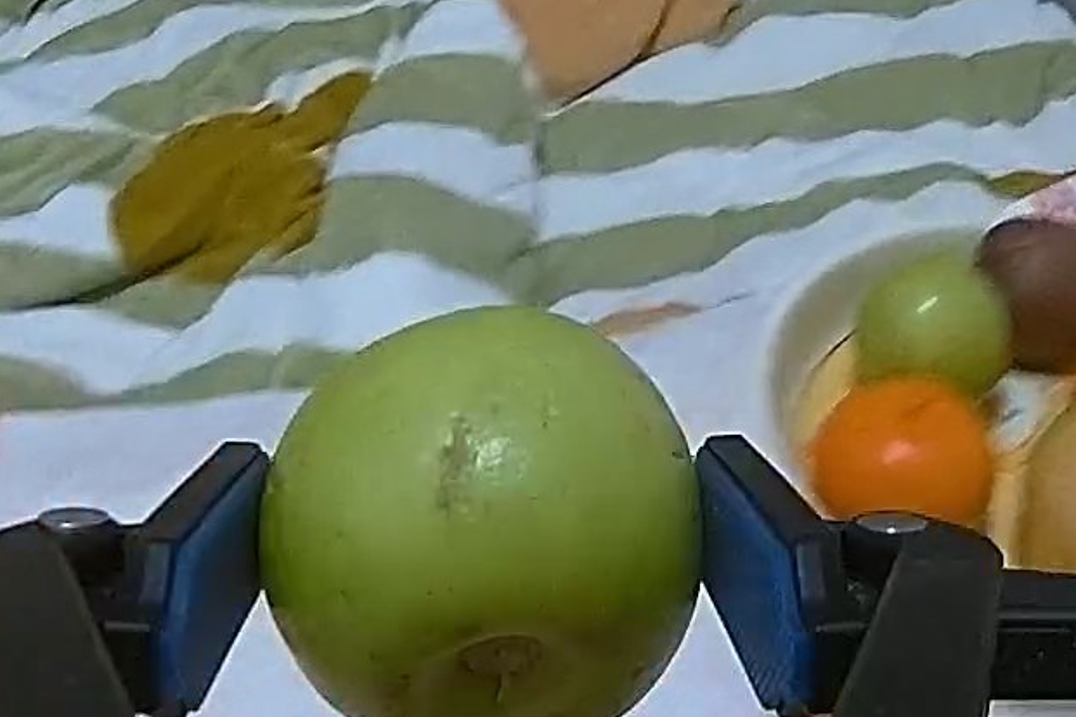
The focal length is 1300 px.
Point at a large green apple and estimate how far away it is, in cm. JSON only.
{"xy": [477, 513], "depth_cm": 12.5}
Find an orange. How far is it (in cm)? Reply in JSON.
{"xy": [900, 442], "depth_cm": 36.8}
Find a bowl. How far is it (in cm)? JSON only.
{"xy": [813, 317], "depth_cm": 44.6}
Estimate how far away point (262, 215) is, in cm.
79.6
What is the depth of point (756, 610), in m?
0.12
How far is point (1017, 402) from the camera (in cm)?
43.4
